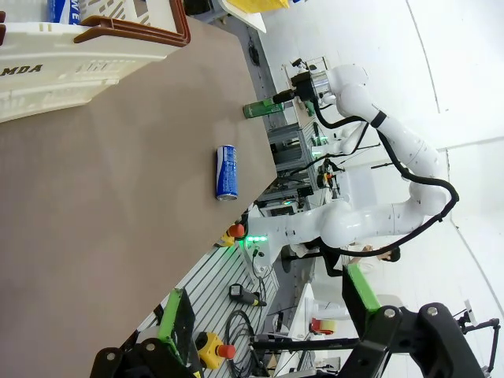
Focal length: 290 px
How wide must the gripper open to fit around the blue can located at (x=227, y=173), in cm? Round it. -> 5 centimetres.
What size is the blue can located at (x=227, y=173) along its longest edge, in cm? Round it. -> 14 centimetres.
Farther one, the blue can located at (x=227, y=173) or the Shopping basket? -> The blue can.
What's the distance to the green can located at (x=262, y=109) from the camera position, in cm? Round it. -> 93 centimetres.
